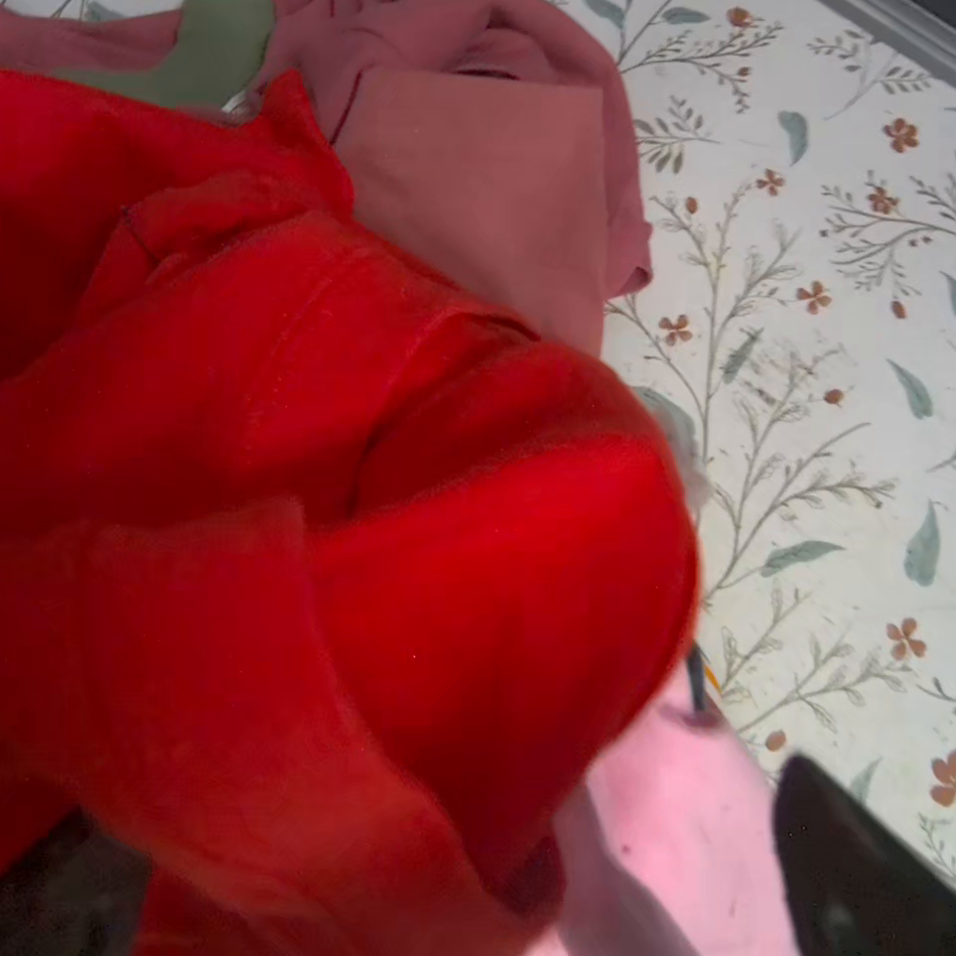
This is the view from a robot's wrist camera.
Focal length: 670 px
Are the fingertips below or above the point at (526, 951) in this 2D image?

Above.

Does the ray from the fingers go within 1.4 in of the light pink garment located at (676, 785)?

No.

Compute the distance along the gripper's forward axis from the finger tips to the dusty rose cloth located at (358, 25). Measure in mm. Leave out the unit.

177

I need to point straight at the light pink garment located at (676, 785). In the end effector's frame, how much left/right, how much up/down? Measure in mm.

51 right, then 53 down

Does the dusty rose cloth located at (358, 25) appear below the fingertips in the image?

No.

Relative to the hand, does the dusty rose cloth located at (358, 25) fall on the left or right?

left

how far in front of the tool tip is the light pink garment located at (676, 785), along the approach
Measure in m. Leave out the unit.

0.040

